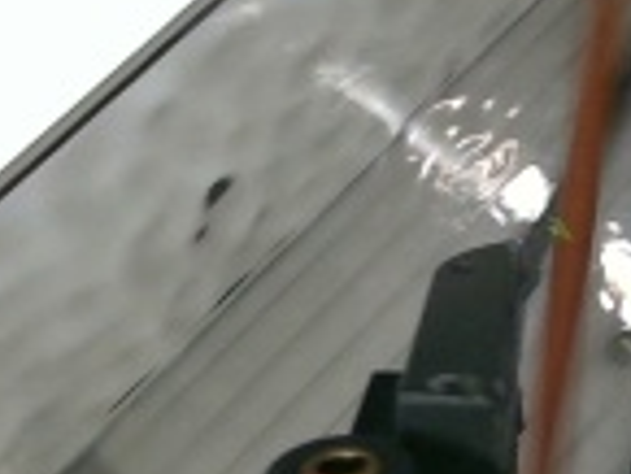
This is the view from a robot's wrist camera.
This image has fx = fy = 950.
Input: Checking: how far is the spot at (550,237) from my camera right now, in centimeters? A rough figure will do. Digits only.
Output: 21
Input: depth of the spot at (594,150)
Measure in centimeters. A rough figure will do. Digits only.
Output: 21
Input: Estimate how far from the lens the spot at (624,67) is. Measure in centimeters. A rough figure will do. Digits only.
Output: 22
Input: How much farther from the camera is the spot at (446,180) than the spot at (189,41), in centimeters? A rough figure will do. Digits only.
Output: 5
Input: Tell me the distance between the camera and the spot at (580,102). Measure in centimeters. A rough figure will do. Digits only.
Output: 22
Input: Tell me how far into the scene the spot at (184,393) sits, measured from the camera. Measure in centimeters. A rough figure will do. Digits only.
Output: 22
